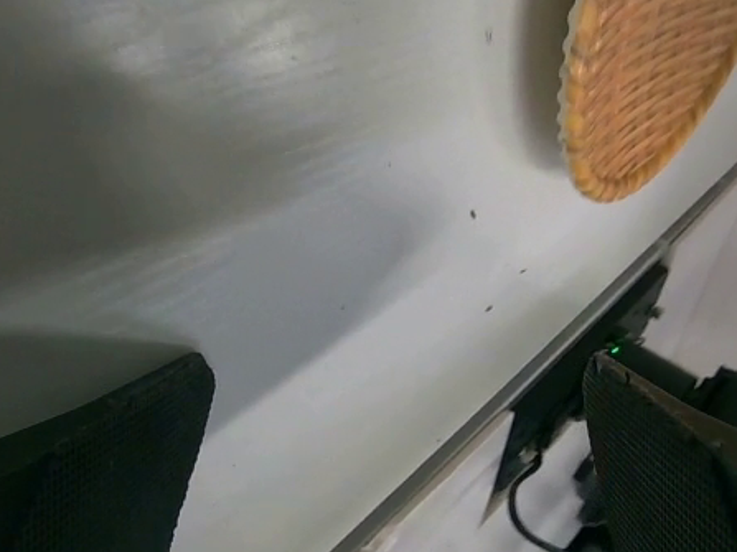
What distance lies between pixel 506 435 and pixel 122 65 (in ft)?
0.974

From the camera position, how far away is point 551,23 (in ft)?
0.629

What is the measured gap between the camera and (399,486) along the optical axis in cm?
28.7

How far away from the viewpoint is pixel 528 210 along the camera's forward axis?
24.5 centimetres

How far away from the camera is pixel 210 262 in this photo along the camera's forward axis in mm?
138

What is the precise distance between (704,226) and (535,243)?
303 millimetres

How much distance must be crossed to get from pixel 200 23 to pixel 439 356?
0.167 metres

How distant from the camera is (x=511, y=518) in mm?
460

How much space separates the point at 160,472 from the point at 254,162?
0.063 meters

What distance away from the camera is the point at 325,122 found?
143 millimetres

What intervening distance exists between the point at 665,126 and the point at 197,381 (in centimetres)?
22.2

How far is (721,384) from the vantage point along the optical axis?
37.5cm

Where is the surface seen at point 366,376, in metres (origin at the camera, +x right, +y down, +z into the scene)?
(0.000, 0.033, 0.213)

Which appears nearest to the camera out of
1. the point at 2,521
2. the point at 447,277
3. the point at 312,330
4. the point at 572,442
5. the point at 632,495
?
the point at 2,521

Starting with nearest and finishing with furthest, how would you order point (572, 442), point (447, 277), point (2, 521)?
point (2, 521), point (447, 277), point (572, 442)

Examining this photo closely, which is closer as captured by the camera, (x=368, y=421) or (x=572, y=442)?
(x=368, y=421)

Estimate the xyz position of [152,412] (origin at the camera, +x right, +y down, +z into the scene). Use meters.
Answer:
(-0.039, 0.025, 0.120)

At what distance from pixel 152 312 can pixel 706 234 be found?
20.09 inches

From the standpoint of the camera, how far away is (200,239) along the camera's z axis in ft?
0.435

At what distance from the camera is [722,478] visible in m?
0.076

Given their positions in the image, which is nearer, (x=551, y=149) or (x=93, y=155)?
(x=93, y=155)

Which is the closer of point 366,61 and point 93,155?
point 93,155

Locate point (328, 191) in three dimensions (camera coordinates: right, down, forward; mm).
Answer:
(-9, -20, 154)
